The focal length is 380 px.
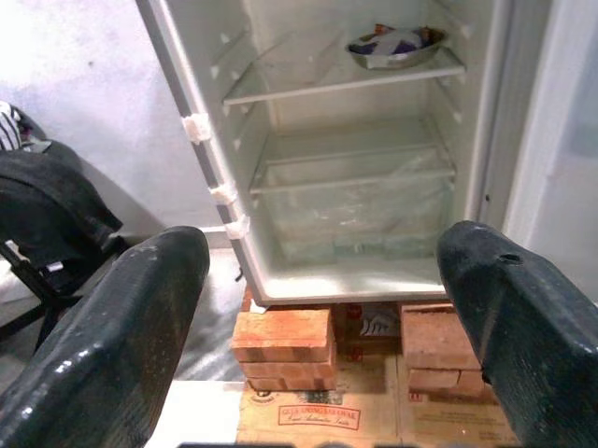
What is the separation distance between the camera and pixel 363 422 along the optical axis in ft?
2.711

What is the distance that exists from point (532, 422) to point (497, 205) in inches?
21.50

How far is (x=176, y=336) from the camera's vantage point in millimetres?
76

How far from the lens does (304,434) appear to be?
0.827m

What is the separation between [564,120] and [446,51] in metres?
0.268

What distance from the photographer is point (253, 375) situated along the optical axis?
828mm

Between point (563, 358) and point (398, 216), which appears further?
point (398, 216)

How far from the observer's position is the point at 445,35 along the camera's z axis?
60.4 centimetres

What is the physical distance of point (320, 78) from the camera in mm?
617

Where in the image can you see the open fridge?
(355, 188)

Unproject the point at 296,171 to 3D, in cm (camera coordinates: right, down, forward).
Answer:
(-0.7, -11.2, 81.3)

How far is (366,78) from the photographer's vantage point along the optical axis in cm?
56.5

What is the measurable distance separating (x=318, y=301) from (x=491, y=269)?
752mm

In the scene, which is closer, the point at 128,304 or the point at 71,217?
the point at 128,304

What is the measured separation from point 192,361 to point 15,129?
78.9 centimetres

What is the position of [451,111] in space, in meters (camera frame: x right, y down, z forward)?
(0.248, -0.184, 0.623)

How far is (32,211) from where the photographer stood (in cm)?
86.3

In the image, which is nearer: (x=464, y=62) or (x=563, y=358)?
(x=563, y=358)
